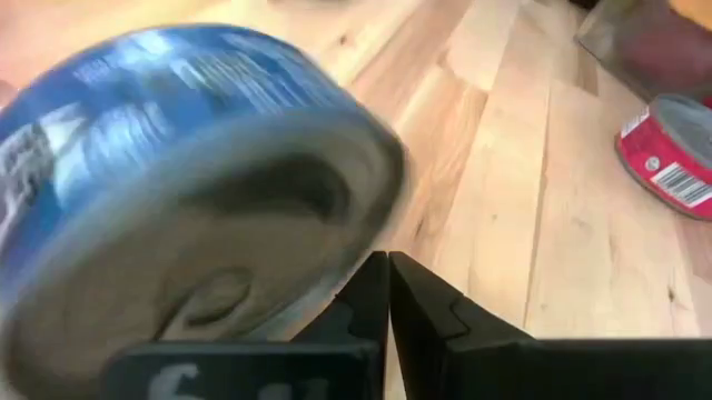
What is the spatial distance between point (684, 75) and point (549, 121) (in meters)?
0.153

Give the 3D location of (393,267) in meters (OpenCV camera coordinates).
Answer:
(0.009, 0.016, 0.092)

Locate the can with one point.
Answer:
(177,177)

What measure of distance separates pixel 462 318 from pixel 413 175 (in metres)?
0.122

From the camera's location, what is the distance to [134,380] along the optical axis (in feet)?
0.116

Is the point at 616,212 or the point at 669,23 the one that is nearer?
the point at 616,212

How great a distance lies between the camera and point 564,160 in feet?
0.749

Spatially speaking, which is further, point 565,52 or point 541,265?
point 565,52

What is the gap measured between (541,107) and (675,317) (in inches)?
6.10

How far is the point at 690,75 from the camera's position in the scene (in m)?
0.294

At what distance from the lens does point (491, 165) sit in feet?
0.668

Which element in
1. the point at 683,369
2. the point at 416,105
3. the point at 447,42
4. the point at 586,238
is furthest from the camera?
the point at 447,42

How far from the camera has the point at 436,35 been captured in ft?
0.929

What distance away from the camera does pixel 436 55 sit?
0.263 meters

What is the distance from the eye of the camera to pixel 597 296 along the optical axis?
16.8 cm

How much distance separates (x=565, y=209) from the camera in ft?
0.655

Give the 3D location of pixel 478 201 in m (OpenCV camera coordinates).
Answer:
(0.061, -0.001, 0.183)

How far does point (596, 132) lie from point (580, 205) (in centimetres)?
9.2
